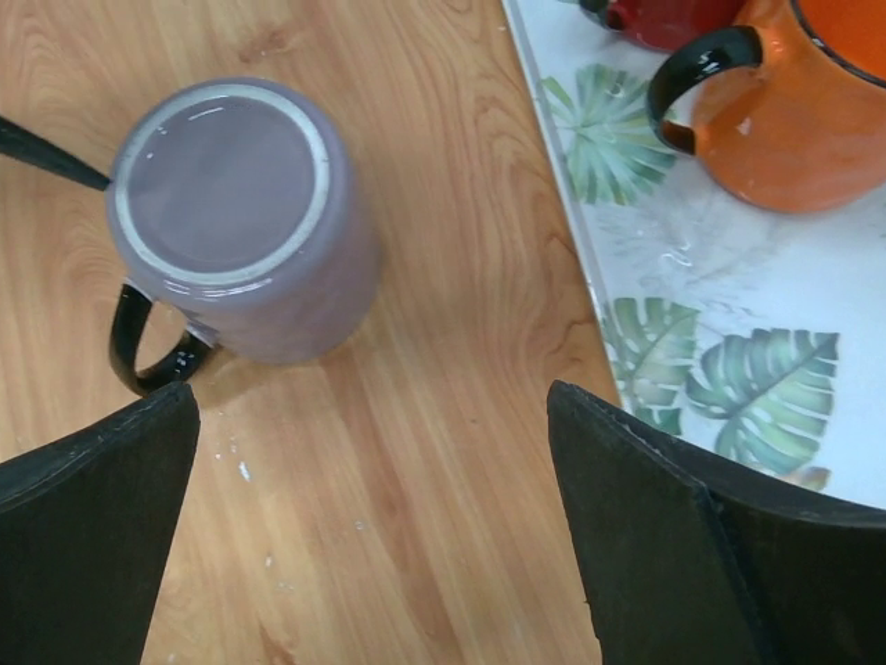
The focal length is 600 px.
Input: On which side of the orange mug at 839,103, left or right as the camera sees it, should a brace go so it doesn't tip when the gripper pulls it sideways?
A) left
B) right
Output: A
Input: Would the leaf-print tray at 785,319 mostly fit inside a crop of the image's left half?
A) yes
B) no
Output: B
